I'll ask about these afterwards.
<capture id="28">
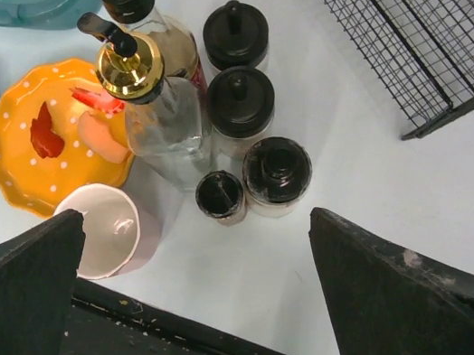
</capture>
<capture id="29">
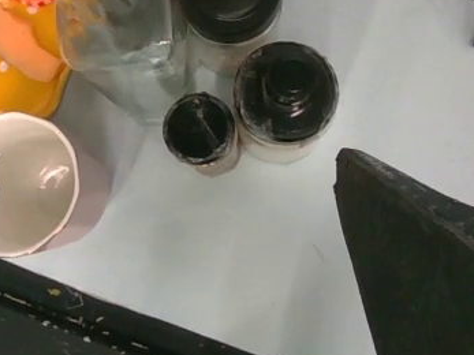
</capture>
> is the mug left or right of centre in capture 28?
left
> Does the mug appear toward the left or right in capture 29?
left
